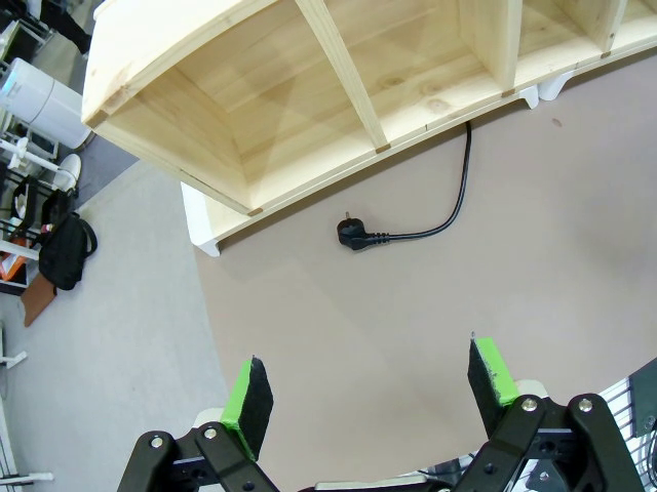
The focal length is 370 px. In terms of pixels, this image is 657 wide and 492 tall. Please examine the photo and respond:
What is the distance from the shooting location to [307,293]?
518 mm

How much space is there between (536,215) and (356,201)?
0.248 m

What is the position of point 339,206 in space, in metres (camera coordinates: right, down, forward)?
(0.016, -0.064, 0.526)

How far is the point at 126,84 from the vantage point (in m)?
0.237

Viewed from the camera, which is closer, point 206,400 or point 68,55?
point 206,400

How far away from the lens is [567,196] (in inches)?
16.54

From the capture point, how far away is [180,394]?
1.517 metres

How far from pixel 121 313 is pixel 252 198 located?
1629 millimetres

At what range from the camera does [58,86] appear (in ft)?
6.041

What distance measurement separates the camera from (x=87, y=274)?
1.902m

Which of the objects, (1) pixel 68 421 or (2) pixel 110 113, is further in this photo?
(1) pixel 68 421

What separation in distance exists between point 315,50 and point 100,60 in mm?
317

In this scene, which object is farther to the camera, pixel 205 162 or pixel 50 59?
pixel 50 59

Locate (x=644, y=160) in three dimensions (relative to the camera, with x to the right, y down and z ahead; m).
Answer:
(0.454, -0.131, 0.384)

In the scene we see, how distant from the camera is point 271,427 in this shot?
49.4 centimetres

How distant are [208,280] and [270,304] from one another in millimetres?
122

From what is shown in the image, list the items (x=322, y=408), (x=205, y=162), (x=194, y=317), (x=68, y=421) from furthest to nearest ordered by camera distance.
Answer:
(x=68, y=421) > (x=194, y=317) > (x=322, y=408) > (x=205, y=162)

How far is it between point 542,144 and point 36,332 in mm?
2946

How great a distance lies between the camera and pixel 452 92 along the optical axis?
0.429 metres

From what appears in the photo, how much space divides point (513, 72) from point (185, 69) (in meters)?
0.423

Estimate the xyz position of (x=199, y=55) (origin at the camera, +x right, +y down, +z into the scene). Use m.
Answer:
(-0.171, -0.261, 0.429)

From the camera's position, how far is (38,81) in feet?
5.489

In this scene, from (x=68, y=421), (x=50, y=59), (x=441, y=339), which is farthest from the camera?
(x=50, y=59)
